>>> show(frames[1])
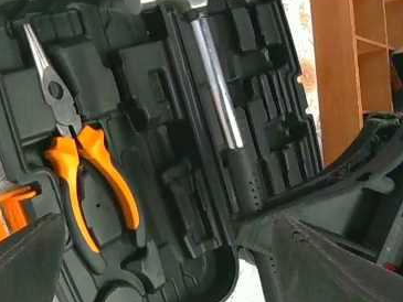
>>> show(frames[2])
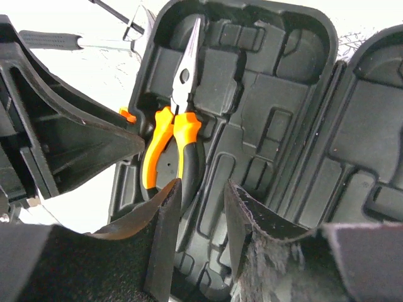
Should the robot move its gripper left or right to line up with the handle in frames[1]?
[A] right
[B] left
B
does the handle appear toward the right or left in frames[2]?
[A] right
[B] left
B
